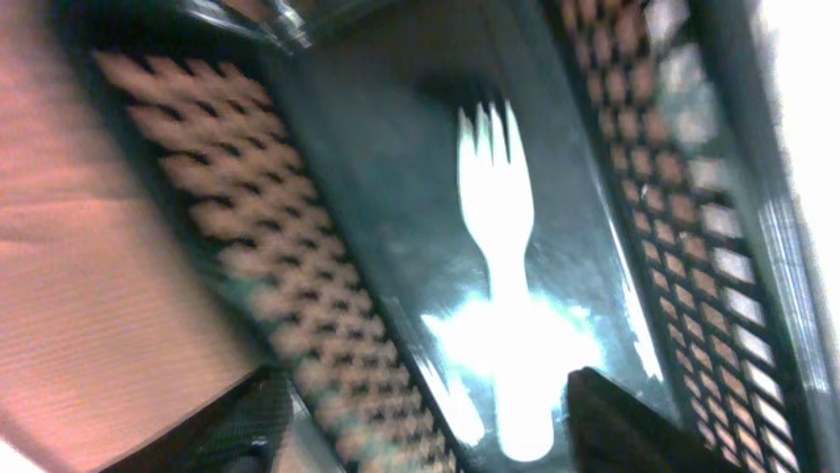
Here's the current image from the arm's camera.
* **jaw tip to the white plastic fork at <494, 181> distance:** 100 mm
